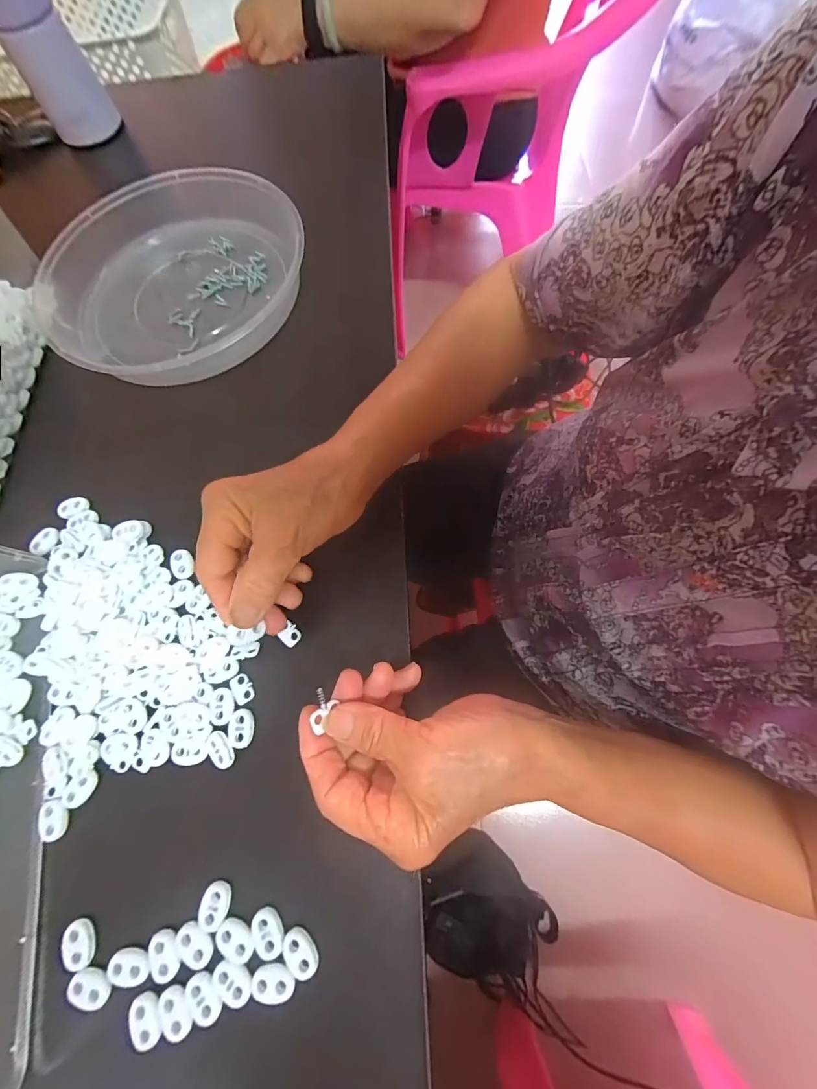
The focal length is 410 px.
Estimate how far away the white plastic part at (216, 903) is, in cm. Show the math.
Edge pixels: (222, 880), (206, 933)
Actual span ≈ 3.1 cm
Apparent span = √((222 - 206)² + (933 - 880)²) = 55 px
Depth = focal length × actual span / apparent span = 410 × 3.1 / 55 = 23.1 cm
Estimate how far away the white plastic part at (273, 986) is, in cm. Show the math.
Edge pixels: (251, 984), (295, 984)
Actual span ≈ 2.3 cm
Apparent span = 295 - 251 = 44 px
Depth = focal length × actual span / apparent span = 410 × 2.3 / 44 = 21.4 cm
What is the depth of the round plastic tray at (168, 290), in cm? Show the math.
Edge pixels: (32, 285), (299, 283)
Actual span ≈ 24.4 cm
Apparent span = √((299 - 32)² + (285 - 283)²) = 267 px
Depth = focal length × actual span / apparent span = 410 × 24.4 / 267 = 37.5 cm
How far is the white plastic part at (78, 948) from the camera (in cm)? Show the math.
Edge pixels: (77, 918), (77, 972)
Actual span ≈ 3.0 cm
Apparent span = 972 - 918 = 54 px
Depth = focal length × actual span / apparent span = 410 × 3.0 / 54 = 22.8 cm
